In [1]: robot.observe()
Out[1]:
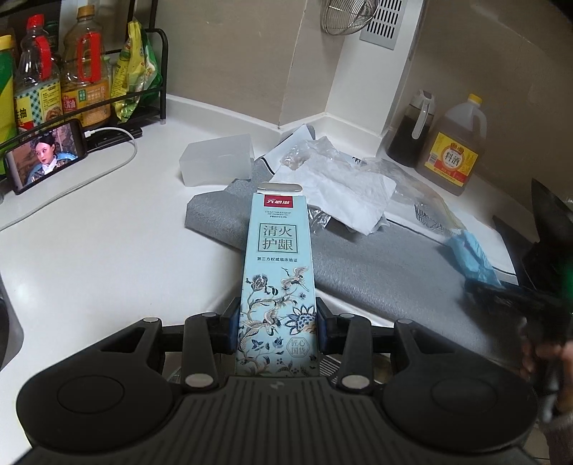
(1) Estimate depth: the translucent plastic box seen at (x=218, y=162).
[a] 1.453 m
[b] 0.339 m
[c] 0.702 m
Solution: [b]
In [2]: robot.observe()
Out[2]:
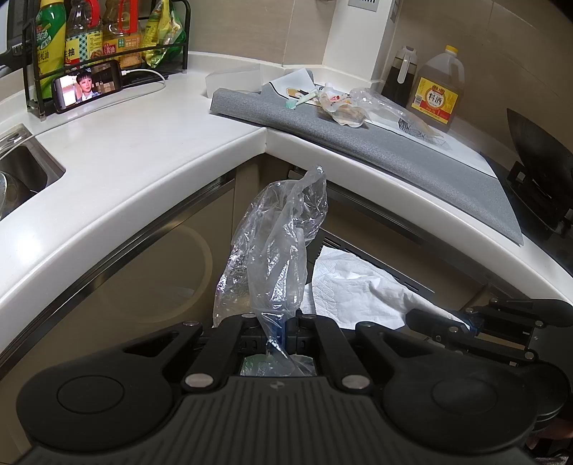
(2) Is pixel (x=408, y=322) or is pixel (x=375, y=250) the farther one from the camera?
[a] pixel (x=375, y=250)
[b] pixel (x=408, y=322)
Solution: [a]
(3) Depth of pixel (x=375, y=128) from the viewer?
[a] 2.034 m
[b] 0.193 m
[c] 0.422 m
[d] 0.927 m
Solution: [c]
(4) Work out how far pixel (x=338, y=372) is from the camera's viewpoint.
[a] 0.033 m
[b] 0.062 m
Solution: [b]
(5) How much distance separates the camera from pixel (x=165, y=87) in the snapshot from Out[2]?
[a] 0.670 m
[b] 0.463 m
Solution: [b]
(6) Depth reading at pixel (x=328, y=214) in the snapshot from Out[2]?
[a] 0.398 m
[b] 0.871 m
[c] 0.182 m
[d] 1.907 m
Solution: [a]
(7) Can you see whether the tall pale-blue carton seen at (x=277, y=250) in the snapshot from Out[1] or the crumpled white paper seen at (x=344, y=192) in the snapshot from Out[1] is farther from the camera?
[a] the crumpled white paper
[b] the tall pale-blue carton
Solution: [a]
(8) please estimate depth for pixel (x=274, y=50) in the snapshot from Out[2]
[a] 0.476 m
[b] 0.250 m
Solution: [a]
